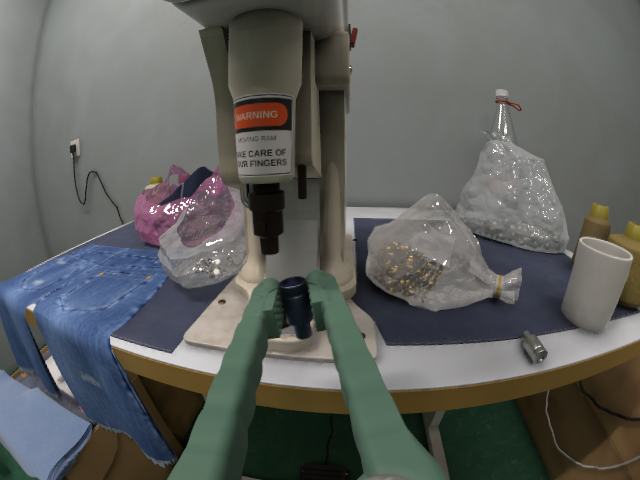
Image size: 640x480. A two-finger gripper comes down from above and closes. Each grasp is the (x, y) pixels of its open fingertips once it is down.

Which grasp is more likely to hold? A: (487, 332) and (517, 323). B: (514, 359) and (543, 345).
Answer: B

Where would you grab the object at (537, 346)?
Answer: [[513, 330], [544, 371]]

